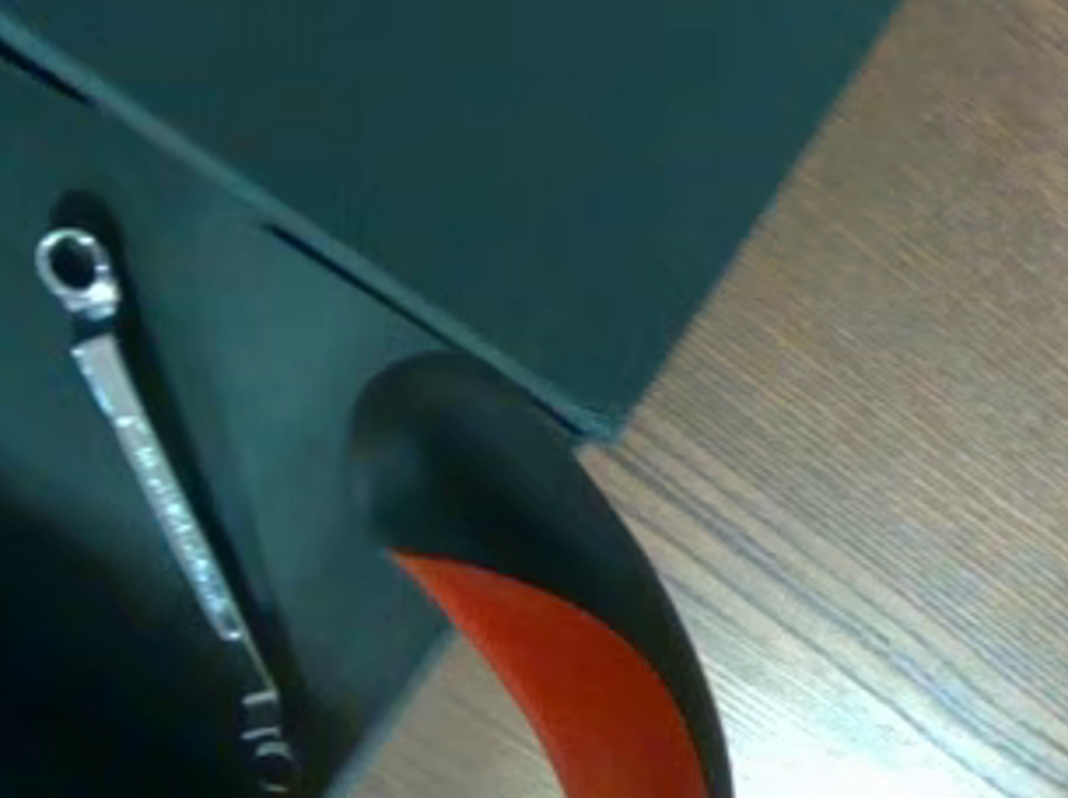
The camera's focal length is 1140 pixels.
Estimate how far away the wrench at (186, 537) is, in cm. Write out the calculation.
Real size ≈ 16.8 cm
Endpoints: (61, 230), (287, 784)
Size in the image = √((287 − 61)² + (784 − 230)²) = 598 px
Depth = focal length × real size / size in the image = 1140 × 16.8 / 598 = 32.0 cm
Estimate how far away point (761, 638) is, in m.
0.324
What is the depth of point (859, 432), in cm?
30.7
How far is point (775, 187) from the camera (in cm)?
23.8
